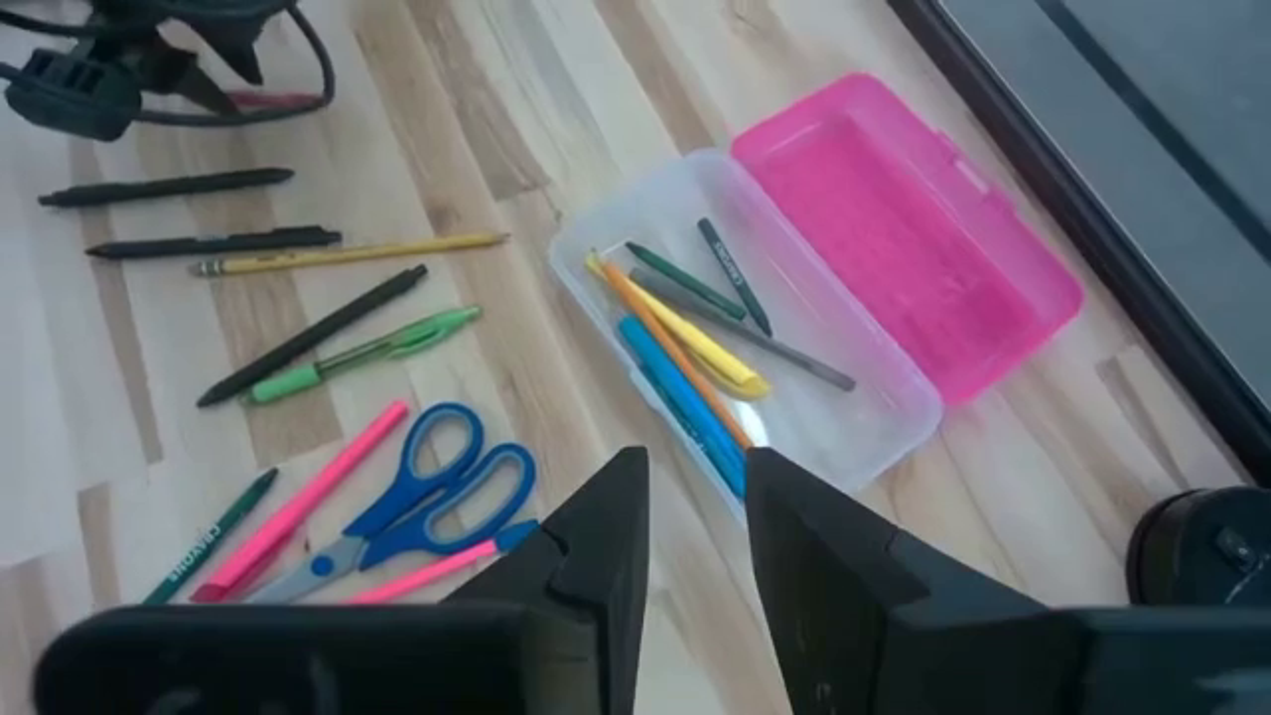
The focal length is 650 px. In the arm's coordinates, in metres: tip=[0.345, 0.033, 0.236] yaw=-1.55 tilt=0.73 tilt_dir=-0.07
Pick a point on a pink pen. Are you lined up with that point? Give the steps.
Pink pen: at (245, 565)
Where the gripper would land if lowered vertically: (619, 564)
Error right in the image ≈ -0.189 m
Error up in the image ≈ -0.002 m
Image right, in the arm's axes = (cos(yaw), sin(yaw)) = (cos(-1.55), sin(-1.55)) = (0.021, -1.000)
Image up, in the arm's axes = (-sin(yaw), cos(yaw)) = (1.000, 0.021)
Move = error right × image right + error up × image up = -0.189 × (0.021, -1.000) + (-0.002) × (1.000, 0.021) = (-0.006, 0.189) m
Target = tip + move = (0.345, 0.033) + (-0.006, 0.189) = (0.339, 0.222) m
Length of the move = √((-0.006)² + 0.189²) = 0.189 m
Lined up (within 0.02 m)? 0.189 ≥ 0.02, so no
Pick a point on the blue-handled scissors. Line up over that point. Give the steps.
Blue-handled scissors: at (390, 529)
Where the gripper would land if lowered vertically: (619, 564)
Error right in the image ≈ -0.120 m
Error up in the image ≈ 0.016 m
Image right, in the arm's axes = (cos(yaw), sin(yaw)) = (cos(-1.55), sin(-1.55)) = (0.021, -1.000)
Image up, in the arm's axes = (-sin(yaw), cos(yaw)) = (1.000, 0.021)
Move = error right × image right + error up × image up = -0.120 × (0.021, -1.000) + 0.016 × (1.000, 0.021) = (0.013, 0.120) m
Target = tip + move = (0.345, 0.033) + (0.013, 0.120) = (0.358, 0.153) m
Length of the move = √(0.013² + 0.120²) = 0.121 m
Lined up already (within 0.02 m)? 0.121 ≥ 0.02, so no
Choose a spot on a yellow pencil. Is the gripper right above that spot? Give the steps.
Yellow pencil: at (298, 259)
Where the gripper would land if lowered vertically: (619, 564)
Error right in the image ≈ -0.196 m
Error up in the image ≈ 0.175 m
Image right, in the arm's axes = (cos(yaw), sin(yaw)) = (cos(-1.55), sin(-1.55)) = (0.021, -1.000)
Image up, in the arm's axes = (-sin(yaw), cos(yaw)) = (1.000, 0.021)
Move = error right × image right + error up × image up = -0.196 × (0.021, -1.000) + 0.175 × (1.000, 0.021) = (0.171, 0.200) m
Target = tip + move = (0.345, 0.033) + (0.171, 0.200) = (0.516, 0.233) m
Length of the move = √(0.171² + 0.200²) = 0.263 m
Lined up (within 0.02 m)? 0.263 ≥ 0.02, so no
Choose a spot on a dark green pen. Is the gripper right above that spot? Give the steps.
Dark green pen: at (195, 557)
Where the gripper would land if lowered vertically: (619, 564)
Error right in the image ≈ -0.216 m
Error up in the image ≈ 0.001 m
Image right, in the arm's axes = (cos(yaw), sin(yaw)) = (cos(-1.55), sin(-1.55)) = (0.021, -1.000)
Image up, in the arm's axes = (-sin(yaw), cos(yaw)) = (1.000, 0.021)
Move = error right × image right + error up × image up = -0.216 × (0.021, -1.000) + 0.001 × (1.000, 0.021) = (-0.004, 0.216) m
Target = tip + move = (0.345, 0.033) + (-0.004, 0.216) = (0.341, 0.249) m
Length of the move = √((-0.004)² + 0.216²) = 0.216 m
Lined up (within 0.02 m)? 0.216 ≥ 0.02, so no
